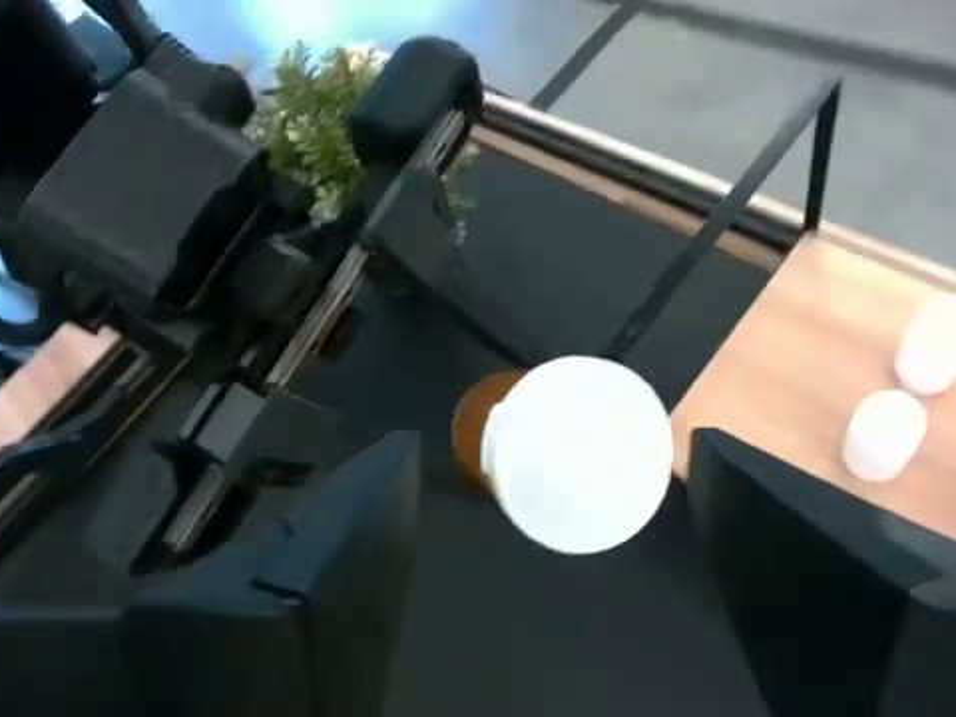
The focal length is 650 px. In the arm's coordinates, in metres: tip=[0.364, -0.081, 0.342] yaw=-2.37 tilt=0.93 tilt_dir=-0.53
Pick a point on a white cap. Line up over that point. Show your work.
White cap: at (576, 439)
Where the gripper would land: (619, 530)
Error right in the image: about -0.005 m
Error up in the image: about 0.016 m
Image right, in the arm's axes = (cos(yaw), sin(yaw)) = (cos(-2.37), sin(-2.37)) = (-0.717, -0.697)
Image up, in the arm's axes = (-sin(yaw), cos(yaw)) = (0.697, -0.717)
Move = error right * image right + error up * image up = -0.005 * (-0.717, -0.697) + 0.016 * (0.697, -0.717) = (0.015, -0.008) m
Target = tip + move = (0.364, -0.081) + (0.015, -0.008) = (0.379, -0.089) m
Length of the move = sqrt(0.015^2 + (-0.008)^2) = 0.017 m
Lined up to begin with (within 0.02 m)? 0.017 < 0.02, so yes
